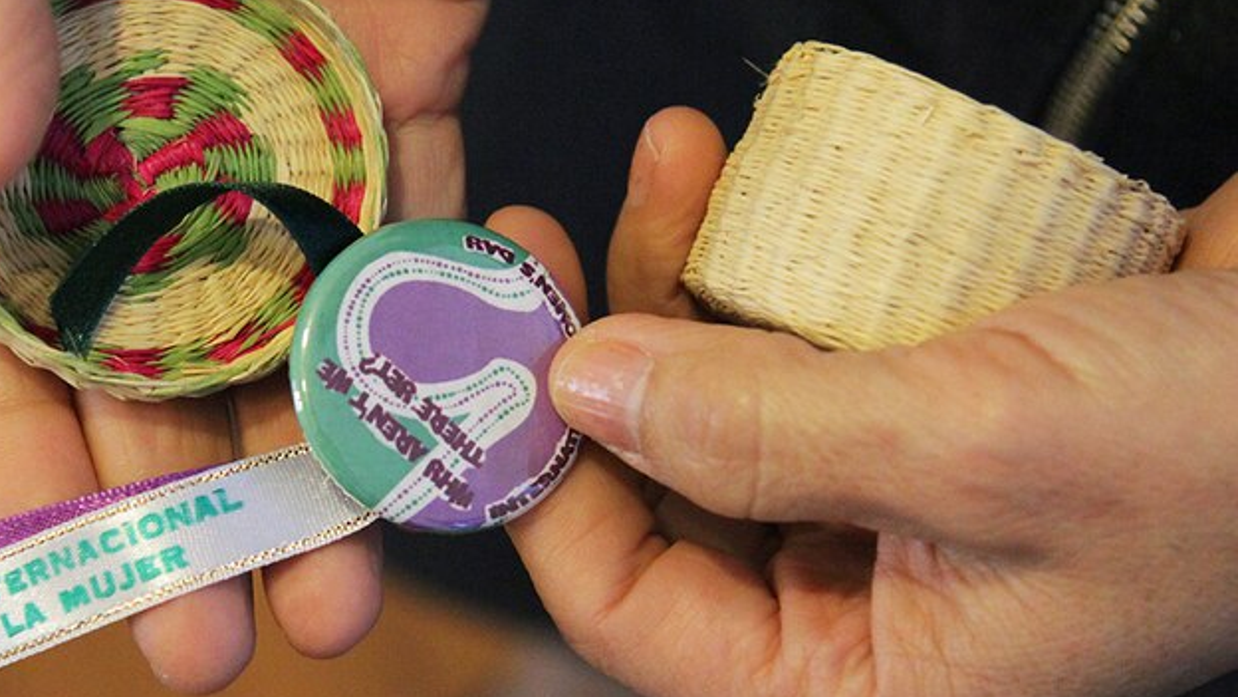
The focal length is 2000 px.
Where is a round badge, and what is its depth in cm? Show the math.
Pixel: (433, 376)
Edges: (397, 225), (469, 531)
Size in the image = √((469 - 397)² + (531 - 225)²) = 314 px
Real size ≈ 4.6 cm
Depth = focal length × real size / size in the image = 2000 × 4.6 / 314 = 29.3 cm
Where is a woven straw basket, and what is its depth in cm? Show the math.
Pixel: (905, 211)
Edges: (711, 203), (1183, 223)
Size in the image = √((1183 - 711)² + (223 - 203)²) = 472 px
Real size ≈ 6.6 cm
Depth = focal length × real size / size in the image = 2000 × 6.6 / 472 = 28.0 cm
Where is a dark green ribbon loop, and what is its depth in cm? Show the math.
Pixel: (157, 223)
Edges: (50, 298), (328, 203)
Size in the image = √((328 - 50)² + (298 - 203)²) = 294 px
Real size ≈ 4.5 cm
Depth = focal length × real size / size in the image = 2000 × 4.5 / 294 = 30.6 cm
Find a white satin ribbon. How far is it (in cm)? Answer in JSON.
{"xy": [72, 580], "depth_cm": 29.4}
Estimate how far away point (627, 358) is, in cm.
27.9
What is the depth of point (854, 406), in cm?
25.4
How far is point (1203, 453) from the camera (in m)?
0.254
